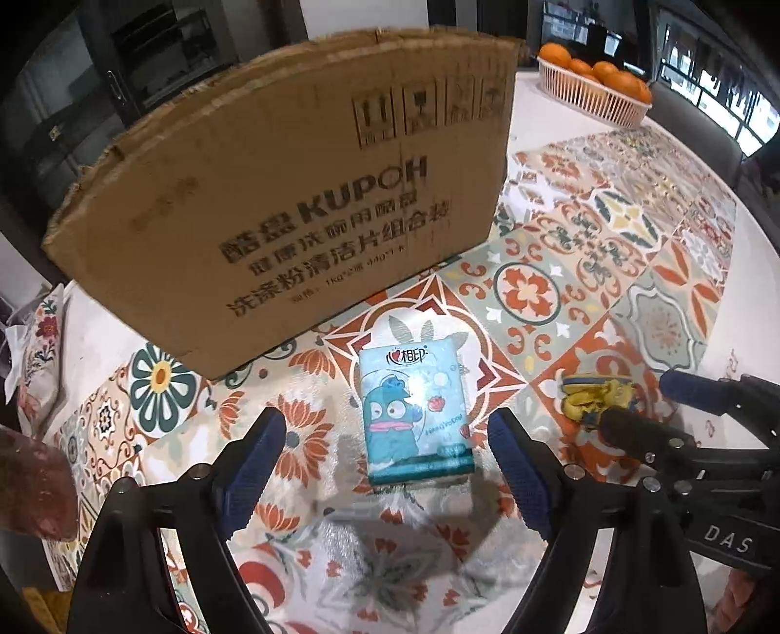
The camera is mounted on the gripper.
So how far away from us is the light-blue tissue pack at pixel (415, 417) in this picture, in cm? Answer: 13.9 cm from the camera.
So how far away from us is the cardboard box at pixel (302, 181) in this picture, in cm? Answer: 10.6 cm from the camera.
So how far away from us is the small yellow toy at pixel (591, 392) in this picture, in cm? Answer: 14.0 cm from the camera.
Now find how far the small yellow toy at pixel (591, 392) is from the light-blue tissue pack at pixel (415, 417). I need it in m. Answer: I'd say 0.103 m.
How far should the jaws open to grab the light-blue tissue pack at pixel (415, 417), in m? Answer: 0.050 m
